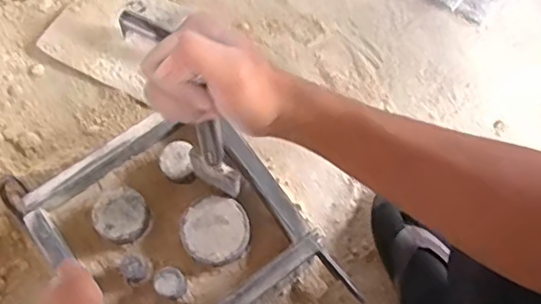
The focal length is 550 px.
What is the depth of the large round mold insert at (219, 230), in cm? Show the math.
Edges: (215, 195), (215, 266)
Actual span ~ 7.9 cm
Apparent span = 266 - 195 = 71 px
Distance from the camera = focal length * actual span / apparent span = 550 * 7.9 / 71 = 61.2 cm
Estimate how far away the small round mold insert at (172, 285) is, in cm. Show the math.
Edges: (152, 283), (187, 283)
Actual span ~ 3.7 cm
Apparent span = 187 - 152 = 35 px
Distance from the camera = focal length * actual span / apparent span = 550 * 3.7 / 35 = 58.1 cm
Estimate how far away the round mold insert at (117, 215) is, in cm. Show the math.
Edges: (91, 215), (149, 215)
Actual span ~ 6.5 cm
Apparent span = 149 - 91 = 58 px
Distance from the camera = focal length * actual span / apparent span = 550 * 6.5 / 58 = 61.6 cm
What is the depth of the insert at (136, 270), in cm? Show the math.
Edges: (119, 268), (150, 268)
Actual span ~ 3.3 cm
Apparent span = 150 - 119 = 31 px
Distance from the camera = focal length * actual span / apparent span = 550 * 3.3 / 31 = 58.5 cm
